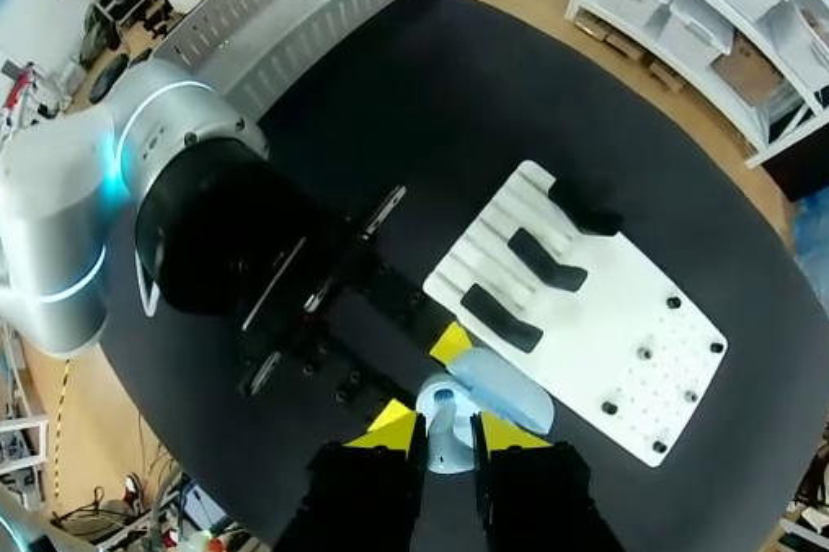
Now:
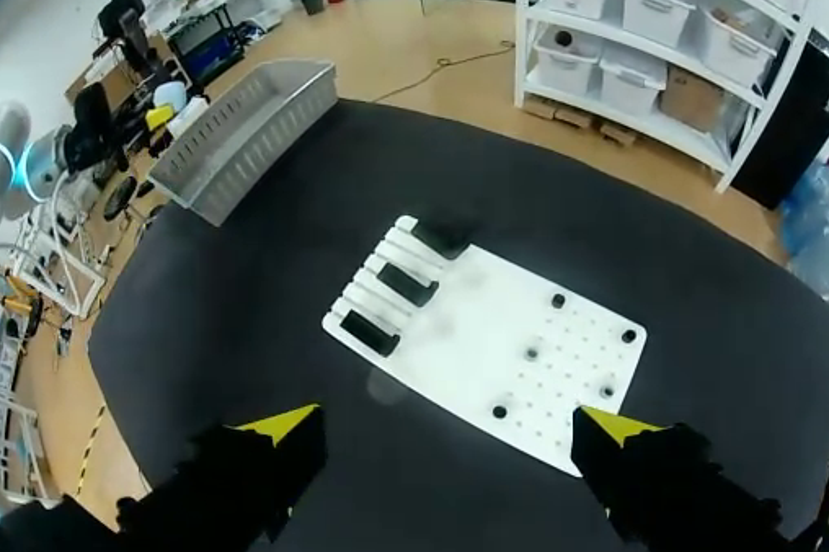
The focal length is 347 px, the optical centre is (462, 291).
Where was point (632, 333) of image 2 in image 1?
[720, 346]
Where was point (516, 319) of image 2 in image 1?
[636, 314]
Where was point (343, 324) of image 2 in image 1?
[464, 301]
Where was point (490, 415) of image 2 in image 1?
[599, 410]
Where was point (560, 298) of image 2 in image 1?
[677, 300]
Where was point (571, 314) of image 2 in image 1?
[679, 316]
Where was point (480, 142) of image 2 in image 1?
[606, 89]
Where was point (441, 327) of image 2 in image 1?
[568, 313]
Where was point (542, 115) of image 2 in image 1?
[592, 33]
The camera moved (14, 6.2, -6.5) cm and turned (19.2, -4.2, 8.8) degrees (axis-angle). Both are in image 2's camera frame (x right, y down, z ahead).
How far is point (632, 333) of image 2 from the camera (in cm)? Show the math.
Match in image 1: (720, 346)
Lens distortion: too large to triangulate
Depth by eye ≈ 30.1 cm
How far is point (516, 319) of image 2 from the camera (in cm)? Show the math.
Match in image 1: (636, 314)
Lens distortion: too large to triangulate
Depth by eye ≈ 32.6 cm
